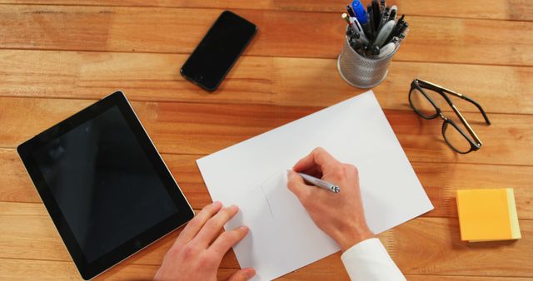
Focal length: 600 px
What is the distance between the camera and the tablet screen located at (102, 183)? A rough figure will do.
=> The scene depth at the tablet screen located at (102, 183) is 92 cm.
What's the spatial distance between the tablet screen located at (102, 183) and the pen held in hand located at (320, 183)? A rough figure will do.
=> The tablet screen located at (102, 183) and the pen held in hand located at (320, 183) sit about 33 cm from each other.
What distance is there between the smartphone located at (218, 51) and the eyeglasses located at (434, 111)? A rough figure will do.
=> In the real scene, the smartphone located at (218, 51) and the eyeglasses located at (434, 111) are separated by 36 cm, point to point.
